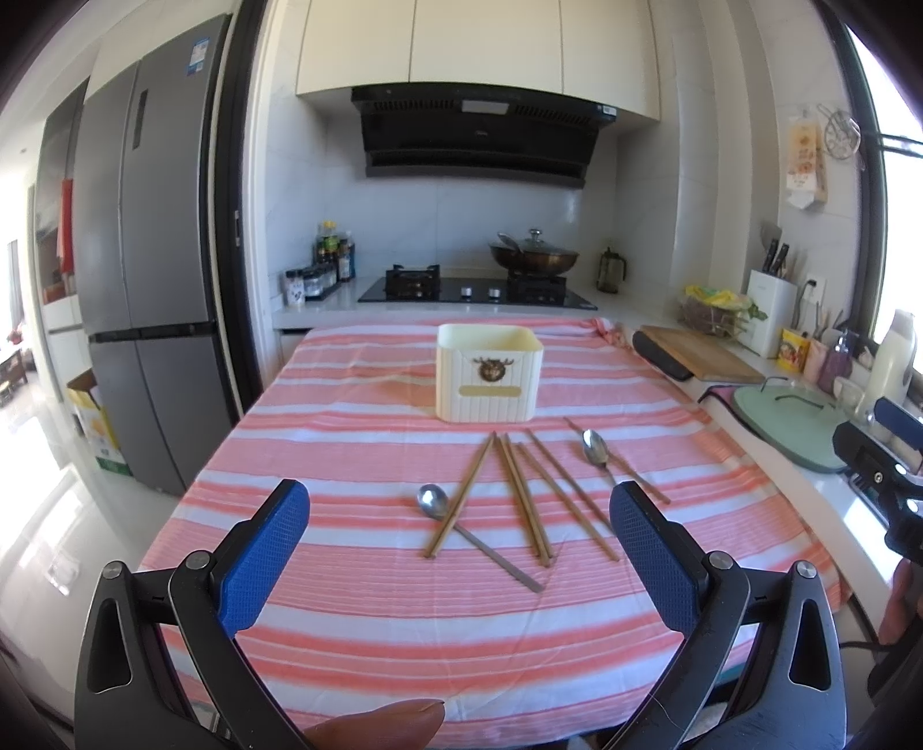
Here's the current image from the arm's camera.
**Question:** Find the true width of the cream ribbed plastic holder box. Measure in centimetres.
**Answer:** Approximately 15.6 cm

**Question:** how far apart the chopstick near (453,514) and the wok near (533,256)
Measure in centimetres.
**Answer:** Approximately 91.3 cm

